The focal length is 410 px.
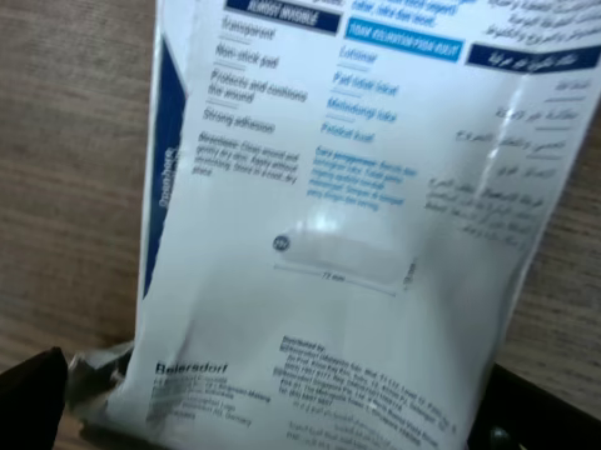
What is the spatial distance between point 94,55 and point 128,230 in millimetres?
43

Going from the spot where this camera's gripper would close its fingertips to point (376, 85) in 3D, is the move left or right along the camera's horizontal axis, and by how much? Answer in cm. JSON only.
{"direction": "right", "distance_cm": 2.6}

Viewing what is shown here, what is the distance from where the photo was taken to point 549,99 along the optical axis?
91mm

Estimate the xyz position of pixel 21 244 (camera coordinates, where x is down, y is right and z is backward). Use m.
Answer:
(0.005, -0.074, -0.101)

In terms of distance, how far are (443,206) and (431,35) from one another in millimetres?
37

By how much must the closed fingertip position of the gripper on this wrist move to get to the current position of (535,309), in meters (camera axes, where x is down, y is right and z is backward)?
(-0.015, 0.064, -0.006)

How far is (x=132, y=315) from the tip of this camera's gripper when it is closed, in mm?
38

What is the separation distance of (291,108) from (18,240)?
80mm

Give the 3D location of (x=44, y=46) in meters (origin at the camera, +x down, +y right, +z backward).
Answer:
(-0.044, -0.062, -0.093)

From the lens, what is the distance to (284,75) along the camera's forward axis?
9.2 cm

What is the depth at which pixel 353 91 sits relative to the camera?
3.63 inches

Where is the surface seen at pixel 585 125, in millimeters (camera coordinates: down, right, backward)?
(-21, 60, -92)

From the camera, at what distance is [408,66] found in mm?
91

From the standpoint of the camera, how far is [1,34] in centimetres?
9.2

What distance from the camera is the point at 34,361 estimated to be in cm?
7.9

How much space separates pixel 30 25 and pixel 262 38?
57mm

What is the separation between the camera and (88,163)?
0.319ft

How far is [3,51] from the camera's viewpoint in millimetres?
93

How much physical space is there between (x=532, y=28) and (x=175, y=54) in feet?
0.254

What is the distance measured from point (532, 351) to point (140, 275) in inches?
3.82

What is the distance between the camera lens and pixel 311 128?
0.093 metres
